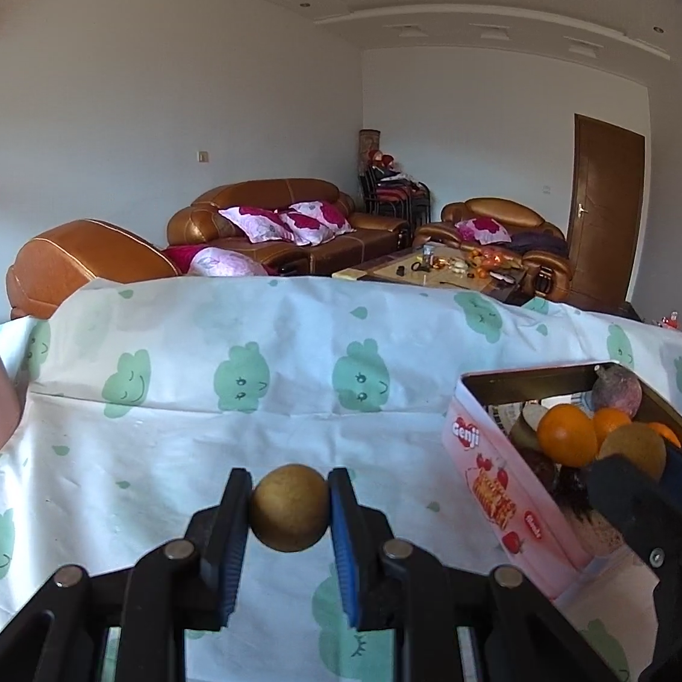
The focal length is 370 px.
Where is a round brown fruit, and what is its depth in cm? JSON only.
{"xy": [290, 500], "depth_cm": 10.1}
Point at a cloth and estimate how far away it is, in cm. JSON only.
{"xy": [320, 373], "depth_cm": 28.5}
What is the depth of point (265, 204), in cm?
261.3
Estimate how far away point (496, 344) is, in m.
0.272
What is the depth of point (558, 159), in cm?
258.2
